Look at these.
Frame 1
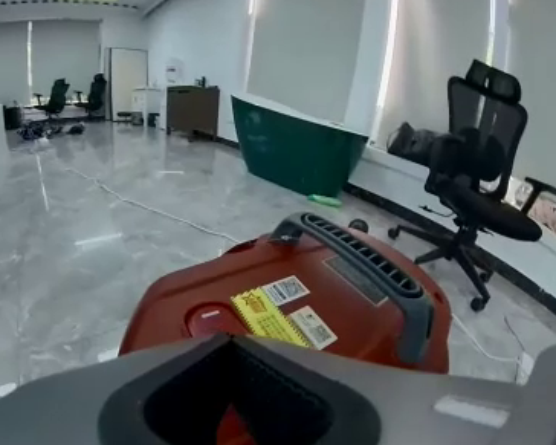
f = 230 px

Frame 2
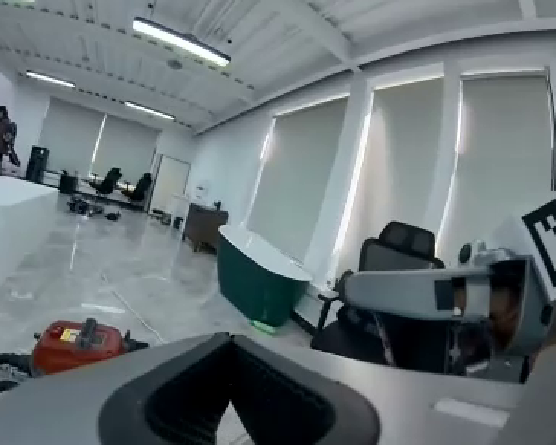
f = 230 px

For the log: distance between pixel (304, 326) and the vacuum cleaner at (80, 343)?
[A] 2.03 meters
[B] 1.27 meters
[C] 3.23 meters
A
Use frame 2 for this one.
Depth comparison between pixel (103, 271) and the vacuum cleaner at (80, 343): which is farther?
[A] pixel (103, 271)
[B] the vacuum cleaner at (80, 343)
A
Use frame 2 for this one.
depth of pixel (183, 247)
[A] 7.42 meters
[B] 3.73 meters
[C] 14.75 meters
B
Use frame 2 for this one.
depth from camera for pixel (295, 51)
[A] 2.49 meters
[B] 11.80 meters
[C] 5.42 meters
A
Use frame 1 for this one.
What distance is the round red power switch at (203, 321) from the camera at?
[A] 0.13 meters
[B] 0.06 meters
A
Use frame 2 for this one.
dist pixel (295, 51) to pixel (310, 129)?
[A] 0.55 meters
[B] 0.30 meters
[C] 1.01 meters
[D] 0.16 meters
C
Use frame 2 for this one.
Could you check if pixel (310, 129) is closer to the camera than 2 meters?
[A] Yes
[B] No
B
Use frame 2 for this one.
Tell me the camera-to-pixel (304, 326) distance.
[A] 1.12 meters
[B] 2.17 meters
B
